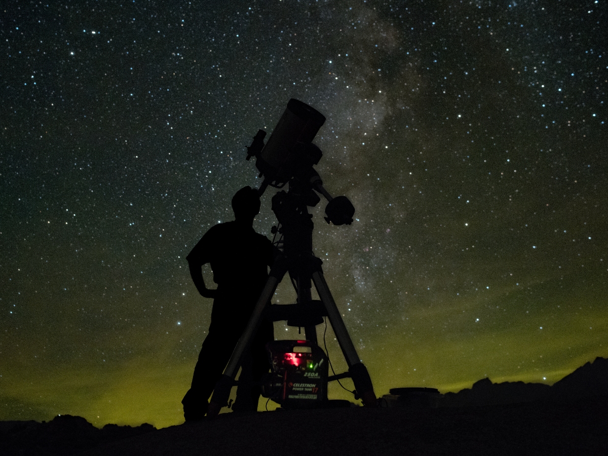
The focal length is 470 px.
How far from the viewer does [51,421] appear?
17.9 ft

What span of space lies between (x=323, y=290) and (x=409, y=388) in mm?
1188

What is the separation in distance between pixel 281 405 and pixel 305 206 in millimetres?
1695

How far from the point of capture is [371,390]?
3.51 metres

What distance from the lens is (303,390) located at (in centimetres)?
367

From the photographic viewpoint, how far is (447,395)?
449 cm

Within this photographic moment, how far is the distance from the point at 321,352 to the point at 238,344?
0.67m

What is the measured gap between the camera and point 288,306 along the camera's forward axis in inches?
154

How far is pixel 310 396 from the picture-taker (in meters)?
3.66

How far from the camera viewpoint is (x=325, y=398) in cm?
375

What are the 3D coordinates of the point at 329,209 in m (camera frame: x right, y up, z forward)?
(0.21, 0.16, 3.97)

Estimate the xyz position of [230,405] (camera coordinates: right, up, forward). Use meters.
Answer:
(-0.59, -1.42, 3.73)

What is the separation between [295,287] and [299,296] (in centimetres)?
14

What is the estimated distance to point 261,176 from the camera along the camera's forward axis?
15.2 ft

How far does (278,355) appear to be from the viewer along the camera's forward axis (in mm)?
3750

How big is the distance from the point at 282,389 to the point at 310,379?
237mm

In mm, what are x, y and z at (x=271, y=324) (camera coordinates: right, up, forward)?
(-326, -959, 4650)
